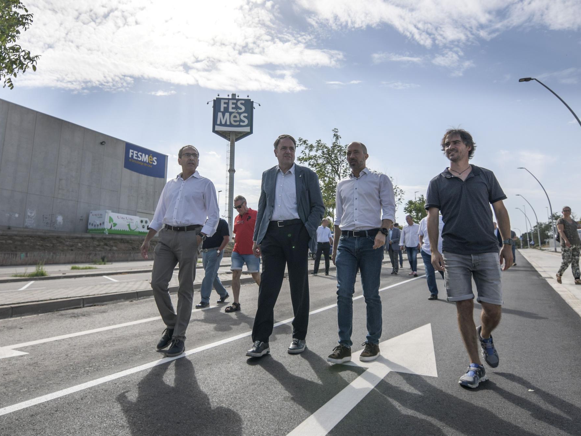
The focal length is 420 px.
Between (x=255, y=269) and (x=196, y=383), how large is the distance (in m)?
4.25

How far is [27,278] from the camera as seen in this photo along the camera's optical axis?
12.7m

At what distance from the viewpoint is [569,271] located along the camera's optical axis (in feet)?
53.0

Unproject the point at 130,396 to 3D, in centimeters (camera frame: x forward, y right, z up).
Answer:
(284, -109, -121)

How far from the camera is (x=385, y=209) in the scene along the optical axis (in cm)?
410

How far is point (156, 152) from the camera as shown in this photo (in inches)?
2113

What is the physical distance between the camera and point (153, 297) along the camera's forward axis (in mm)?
8589

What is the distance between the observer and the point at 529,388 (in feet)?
10.3

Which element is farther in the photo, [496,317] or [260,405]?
[496,317]

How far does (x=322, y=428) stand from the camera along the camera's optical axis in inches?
94.2

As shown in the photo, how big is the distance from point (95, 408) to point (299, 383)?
1.40 m

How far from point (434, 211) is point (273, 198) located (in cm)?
153

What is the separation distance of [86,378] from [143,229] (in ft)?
134

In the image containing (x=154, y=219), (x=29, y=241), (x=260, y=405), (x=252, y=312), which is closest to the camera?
(x=260, y=405)

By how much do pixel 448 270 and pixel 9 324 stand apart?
5.36 metres

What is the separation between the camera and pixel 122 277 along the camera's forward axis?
13.6m

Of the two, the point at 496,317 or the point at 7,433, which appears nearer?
the point at 7,433

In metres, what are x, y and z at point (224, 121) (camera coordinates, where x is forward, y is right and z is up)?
(56.04, -8.77, 12.85)

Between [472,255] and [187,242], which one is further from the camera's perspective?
[187,242]

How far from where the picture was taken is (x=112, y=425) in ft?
7.77

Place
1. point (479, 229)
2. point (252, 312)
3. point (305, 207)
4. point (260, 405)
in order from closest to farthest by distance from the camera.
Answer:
1. point (260, 405)
2. point (479, 229)
3. point (305, 207)
4. point (252, 312)

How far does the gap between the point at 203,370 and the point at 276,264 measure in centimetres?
122

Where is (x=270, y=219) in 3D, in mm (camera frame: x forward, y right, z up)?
(4199, -197, -16)
